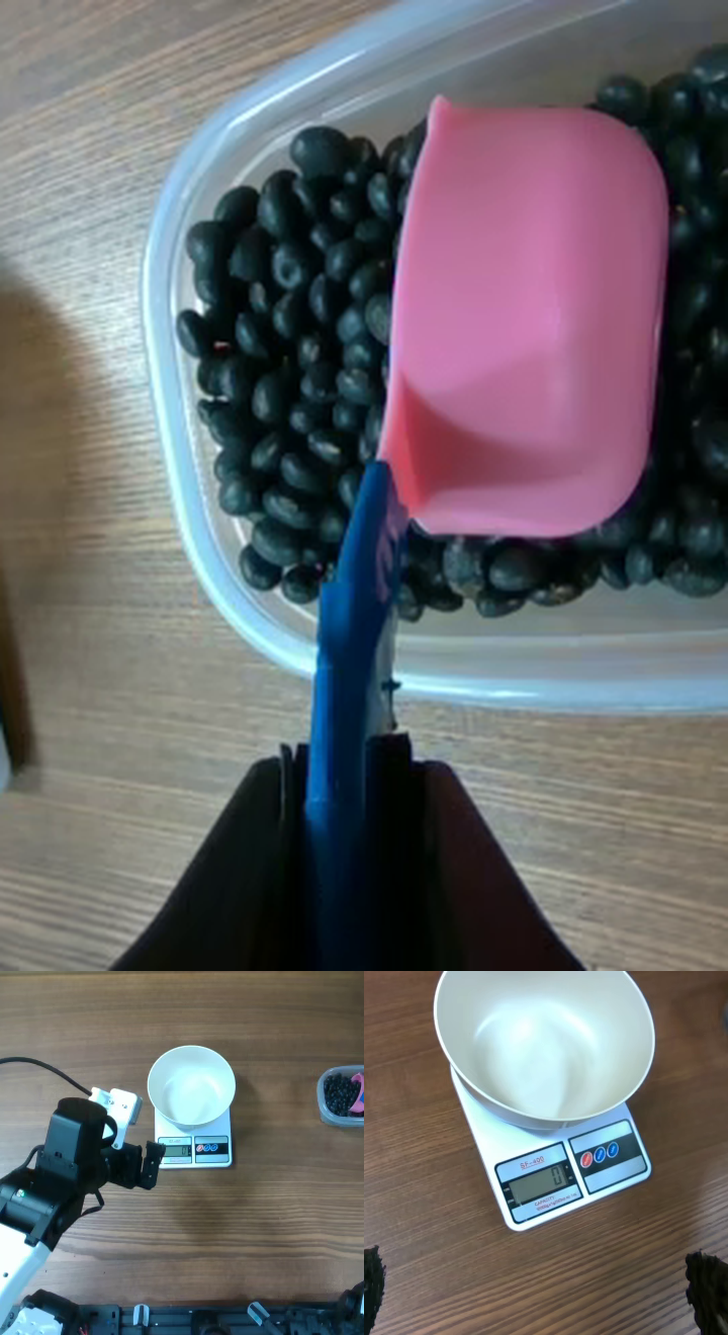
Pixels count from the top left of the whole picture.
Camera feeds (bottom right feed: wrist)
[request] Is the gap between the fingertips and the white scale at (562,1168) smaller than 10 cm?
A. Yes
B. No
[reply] B. No
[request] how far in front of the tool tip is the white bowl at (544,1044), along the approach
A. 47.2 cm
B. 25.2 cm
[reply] B. 25.2 cm
